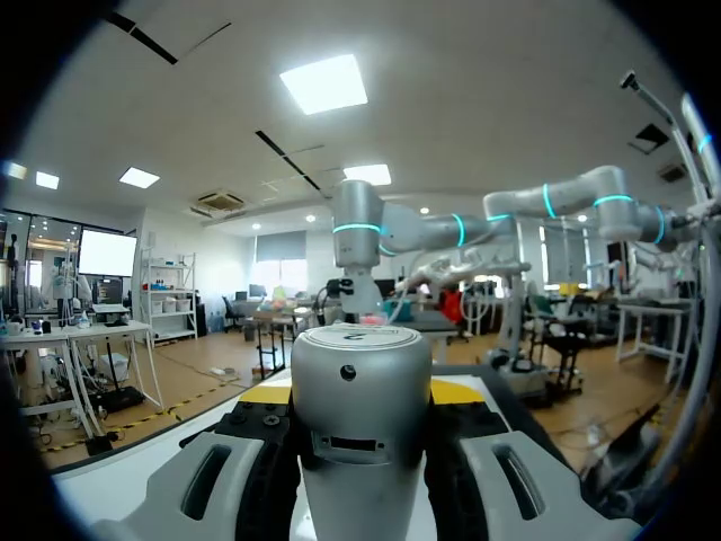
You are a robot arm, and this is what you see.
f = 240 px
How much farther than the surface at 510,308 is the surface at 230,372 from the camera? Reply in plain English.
Roughly 51 cm.

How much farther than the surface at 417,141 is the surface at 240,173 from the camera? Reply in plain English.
Roughly 42 cm.

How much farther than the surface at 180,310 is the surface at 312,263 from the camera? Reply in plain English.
Roughly 166 cm.

